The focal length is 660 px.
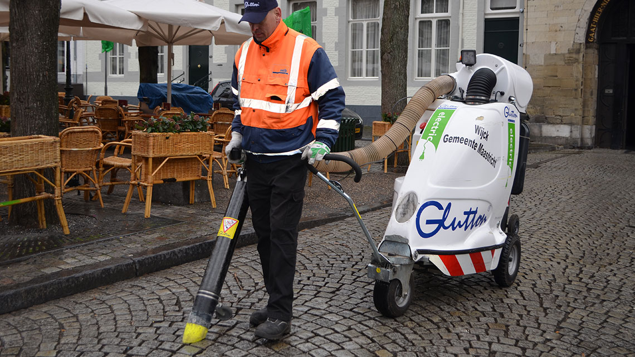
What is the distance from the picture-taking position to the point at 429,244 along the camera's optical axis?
4.30m

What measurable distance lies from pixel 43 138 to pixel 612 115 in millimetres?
15773

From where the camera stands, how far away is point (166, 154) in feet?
22.9

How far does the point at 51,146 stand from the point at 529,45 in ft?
48.8

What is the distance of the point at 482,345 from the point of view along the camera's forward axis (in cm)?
385

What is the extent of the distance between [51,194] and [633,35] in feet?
51.9

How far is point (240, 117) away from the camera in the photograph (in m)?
3.99

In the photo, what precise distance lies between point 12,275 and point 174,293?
119 cm

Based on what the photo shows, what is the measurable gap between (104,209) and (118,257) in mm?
2125

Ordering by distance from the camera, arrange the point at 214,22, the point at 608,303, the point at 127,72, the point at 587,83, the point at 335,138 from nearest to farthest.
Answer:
1. the point at 335,138
2. the point at 608,303
3. the point at 214,22
4. the point at 587,83
5. the point at 127,72

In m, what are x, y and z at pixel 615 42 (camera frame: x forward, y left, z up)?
(17.19, -7.81, 3.57)

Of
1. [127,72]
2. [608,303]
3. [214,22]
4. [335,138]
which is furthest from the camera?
[127,72]

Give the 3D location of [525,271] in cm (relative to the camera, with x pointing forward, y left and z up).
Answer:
(546, -173, -77)

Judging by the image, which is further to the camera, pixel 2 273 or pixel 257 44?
pixel 2 273

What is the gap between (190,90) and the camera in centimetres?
1666

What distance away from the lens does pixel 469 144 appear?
450cm

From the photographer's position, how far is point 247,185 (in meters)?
3.98

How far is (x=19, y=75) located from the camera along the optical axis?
6.05m

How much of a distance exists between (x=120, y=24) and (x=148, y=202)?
4377 mm

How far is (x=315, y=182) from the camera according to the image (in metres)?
9.90

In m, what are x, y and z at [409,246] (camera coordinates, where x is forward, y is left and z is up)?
(4.23, -0.59, -0.44)

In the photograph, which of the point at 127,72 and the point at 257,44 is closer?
the point at 257,44

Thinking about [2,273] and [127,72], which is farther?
[127,72]
